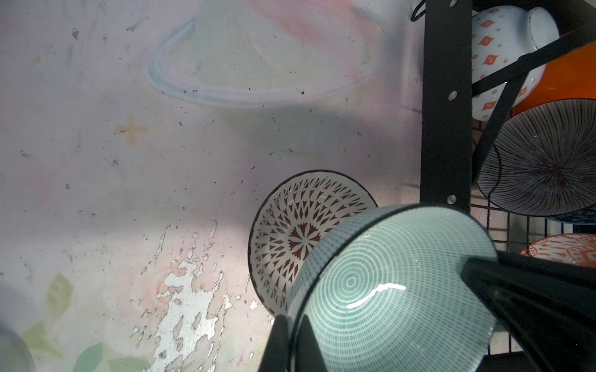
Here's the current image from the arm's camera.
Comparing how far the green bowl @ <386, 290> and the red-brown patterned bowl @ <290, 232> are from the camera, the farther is the red-brown patterned bowl.
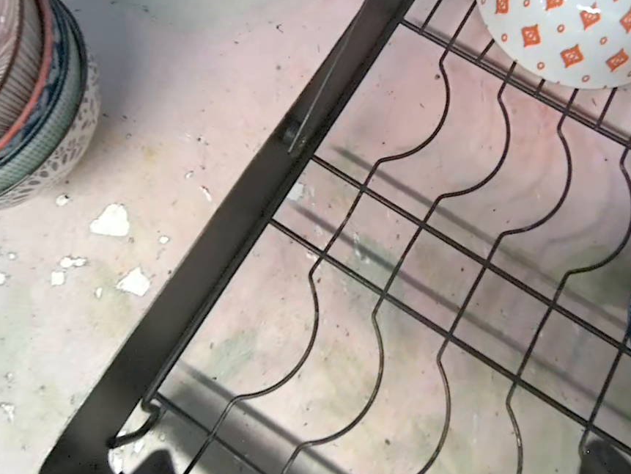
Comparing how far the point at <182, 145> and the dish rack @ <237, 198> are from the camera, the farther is the point at <182, 145>.
